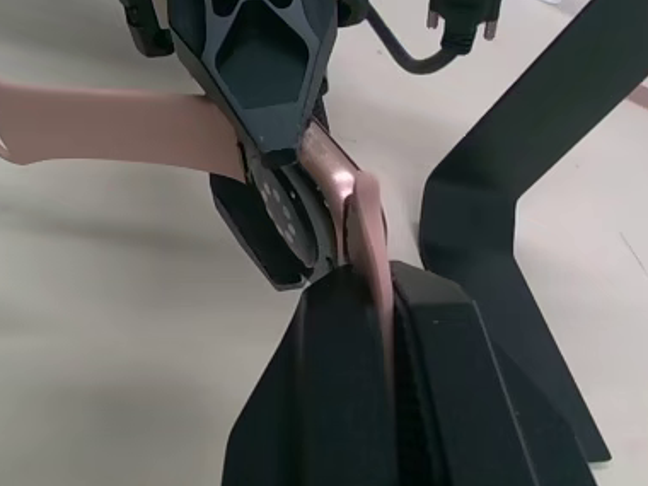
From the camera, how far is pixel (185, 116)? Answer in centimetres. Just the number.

11.3

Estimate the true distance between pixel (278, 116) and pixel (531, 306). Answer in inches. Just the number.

8.5

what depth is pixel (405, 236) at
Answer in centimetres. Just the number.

28.4

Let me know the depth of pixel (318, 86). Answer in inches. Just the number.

4.3

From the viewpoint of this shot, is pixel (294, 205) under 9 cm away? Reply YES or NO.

NO

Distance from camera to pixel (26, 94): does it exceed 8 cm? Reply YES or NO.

YES

